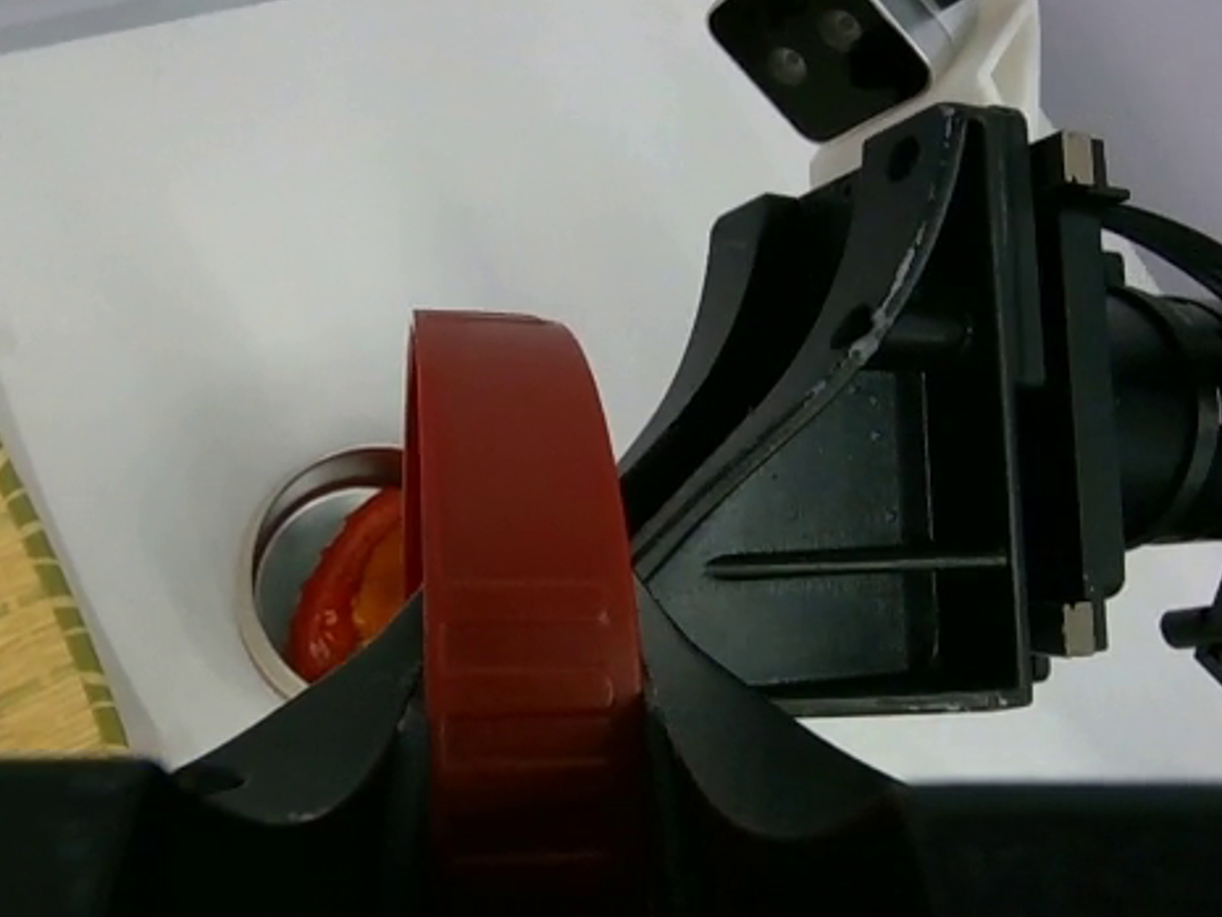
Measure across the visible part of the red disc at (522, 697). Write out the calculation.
Real size ≈ 1.9 cm
Opposite edges: (426, 702), (639, 692)
Apparent size = sqrt((639 - 426)^2 + (702 - 692)^2) = 213 px
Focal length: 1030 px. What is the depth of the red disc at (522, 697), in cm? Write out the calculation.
Depth = focal length * real size / apparent size = 1030 * 1.9 / 213 = 9.2 cm
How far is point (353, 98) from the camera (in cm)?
54.1
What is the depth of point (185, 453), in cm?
45.5
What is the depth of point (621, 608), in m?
0.093
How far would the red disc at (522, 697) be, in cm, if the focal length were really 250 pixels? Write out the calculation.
Depth = focal length * real size / apparent size = 250 * 1.9 / 213 = 2.2 cm
